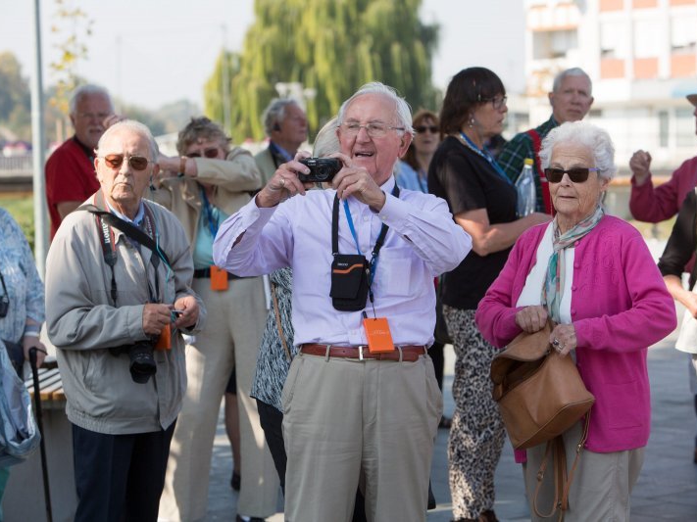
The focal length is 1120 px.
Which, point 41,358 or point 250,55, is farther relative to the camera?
point 250,55

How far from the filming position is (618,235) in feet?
14.4

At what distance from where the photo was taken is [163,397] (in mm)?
4814

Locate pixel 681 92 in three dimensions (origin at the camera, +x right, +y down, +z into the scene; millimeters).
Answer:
(17364, -8784, 58509)

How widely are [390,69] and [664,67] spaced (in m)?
18.5

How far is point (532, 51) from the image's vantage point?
68.9 metres

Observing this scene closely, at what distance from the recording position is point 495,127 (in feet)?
19.4

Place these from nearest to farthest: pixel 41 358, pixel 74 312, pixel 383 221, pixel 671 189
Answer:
pixel 383 221, pixel 74 312, pixel 41 358, pixel 671 189

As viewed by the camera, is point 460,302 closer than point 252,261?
No

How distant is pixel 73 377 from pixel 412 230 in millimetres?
1771

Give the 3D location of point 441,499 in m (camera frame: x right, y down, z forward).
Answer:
(0.56, 1.43, 6.71)

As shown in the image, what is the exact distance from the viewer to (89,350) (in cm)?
470

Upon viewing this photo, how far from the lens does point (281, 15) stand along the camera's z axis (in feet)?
171

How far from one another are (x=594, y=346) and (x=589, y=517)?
67cm

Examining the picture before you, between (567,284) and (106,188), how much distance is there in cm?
200

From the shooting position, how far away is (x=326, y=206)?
13.4ft

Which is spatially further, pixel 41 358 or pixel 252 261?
pixel 41 358

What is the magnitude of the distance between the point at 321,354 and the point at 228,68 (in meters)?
51.4

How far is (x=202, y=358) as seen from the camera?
6329 millimetres

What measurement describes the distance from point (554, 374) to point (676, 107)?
6134 cm

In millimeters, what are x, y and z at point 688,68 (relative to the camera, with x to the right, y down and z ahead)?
(18327, -10405, 60507)

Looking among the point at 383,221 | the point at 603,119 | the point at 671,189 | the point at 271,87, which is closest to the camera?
the point at 383,221

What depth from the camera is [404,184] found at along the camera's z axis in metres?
8.69
